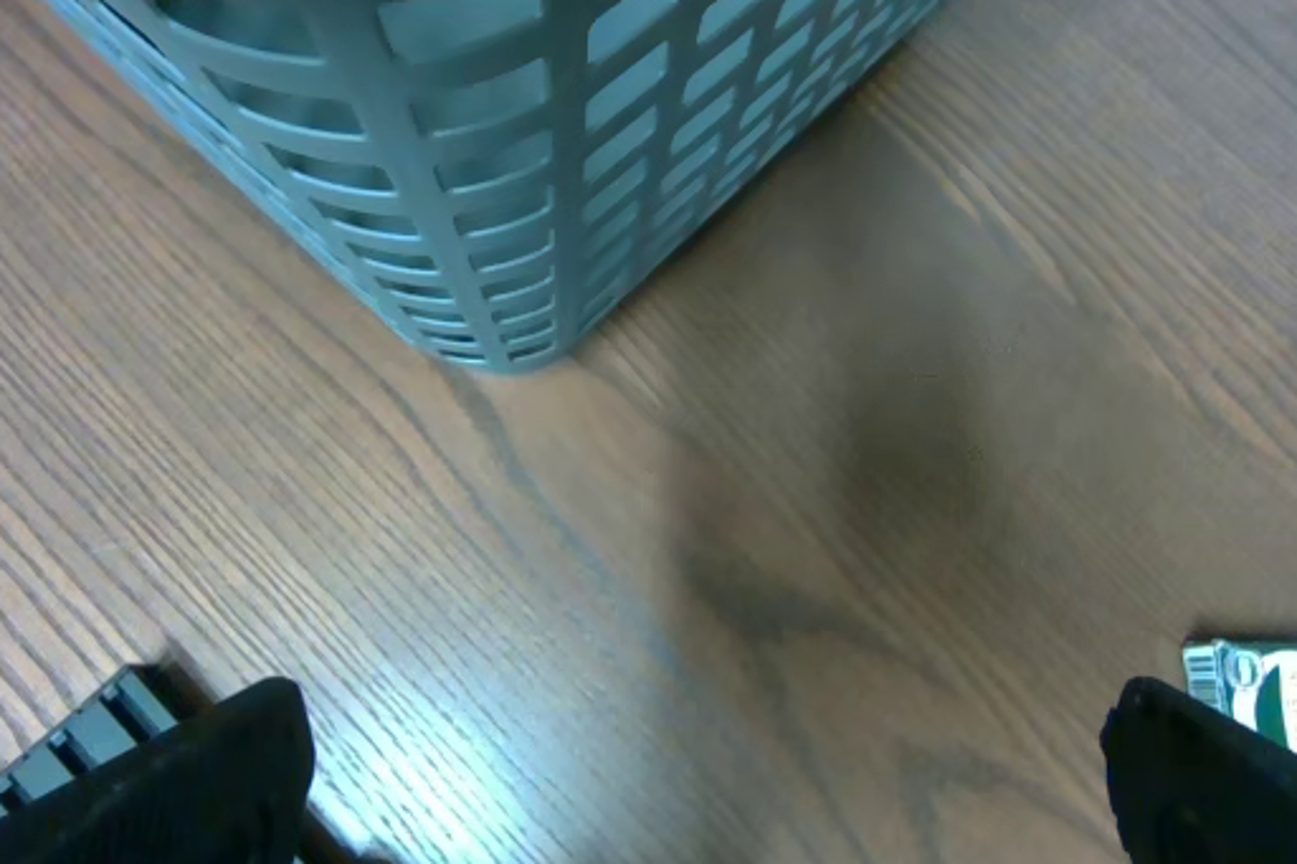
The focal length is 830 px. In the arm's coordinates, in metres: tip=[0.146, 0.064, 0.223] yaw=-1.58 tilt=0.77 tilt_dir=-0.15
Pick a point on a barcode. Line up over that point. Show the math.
Barcode: at (1199, 662)
Spot straight below the gripper: (617, 709)
Offset right in the image ≈ 0.239 m
Offset up in the image ≈ 0.019 m
Image right, in the arm's axes = (cos(yaw), sin(yaw)) = (cos(-1.58), sin(-1.58)) = (-0.009, -1.000)
Image up, in the arm's axes = (-sin(yaw), cos(yaw)) = (1.000, -0.009)
Move = offset right × image right + offset up × image up = 0.239 × (-0.009, -1.000) + 0.019 × (1.000, -0.009) = (0.017, -0.239) m
New position = tip + move = (0.146, 0.064) + (0.017, -0.239) = (0.163, -0.175) m
Length of the move = √(0.017² + (-0.239)²) = 0.240 m
Already lined up (within 0.02 m)? 0.240 ≥ 0.02, so no
